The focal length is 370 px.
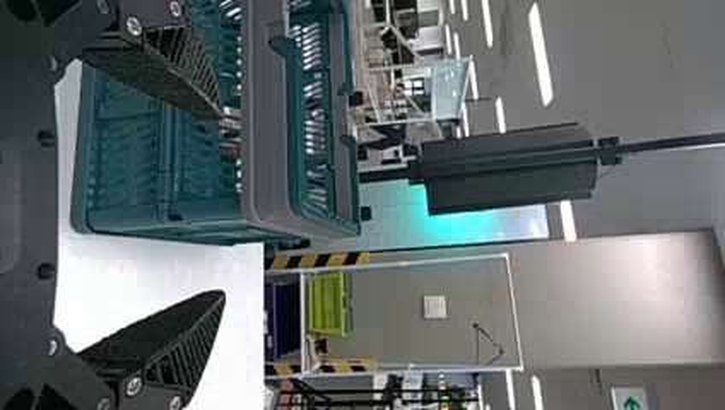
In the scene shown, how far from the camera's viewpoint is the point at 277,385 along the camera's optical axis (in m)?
2.574

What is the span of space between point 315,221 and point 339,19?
479 mm

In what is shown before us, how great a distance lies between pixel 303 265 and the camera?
233.9 centimetres

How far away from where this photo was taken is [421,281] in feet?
7.396

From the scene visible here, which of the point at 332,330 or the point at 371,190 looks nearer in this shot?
the point at 332,330

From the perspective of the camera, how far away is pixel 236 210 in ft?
1.111

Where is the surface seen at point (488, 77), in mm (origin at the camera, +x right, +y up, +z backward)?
(2063, 2162, -6357)

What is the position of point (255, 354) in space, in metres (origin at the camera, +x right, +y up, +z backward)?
(-0.206, -0.278, -0.678)

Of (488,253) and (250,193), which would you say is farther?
(488,253)

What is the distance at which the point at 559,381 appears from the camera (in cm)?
311.3

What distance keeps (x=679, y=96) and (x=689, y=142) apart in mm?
1227

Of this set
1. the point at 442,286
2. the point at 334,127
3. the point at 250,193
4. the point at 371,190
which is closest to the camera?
the point at 250,193

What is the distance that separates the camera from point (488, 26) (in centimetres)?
624.9

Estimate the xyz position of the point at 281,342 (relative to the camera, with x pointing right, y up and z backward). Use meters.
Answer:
(-0.460, -0.738, -1.961)

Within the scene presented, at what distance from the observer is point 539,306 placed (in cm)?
211.1

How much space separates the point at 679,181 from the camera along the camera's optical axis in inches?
91.00

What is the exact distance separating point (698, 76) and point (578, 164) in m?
1.385

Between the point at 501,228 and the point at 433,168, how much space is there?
954 millimetres

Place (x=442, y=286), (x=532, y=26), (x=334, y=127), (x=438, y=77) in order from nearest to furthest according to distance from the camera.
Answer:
(x=334, y=127) → (x=438, y=77) → (x=442, y=286) → (x=532, y=26)

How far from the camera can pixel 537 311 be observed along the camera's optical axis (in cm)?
210.7

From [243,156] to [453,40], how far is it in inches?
278.73

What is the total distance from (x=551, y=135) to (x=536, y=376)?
2.514 m
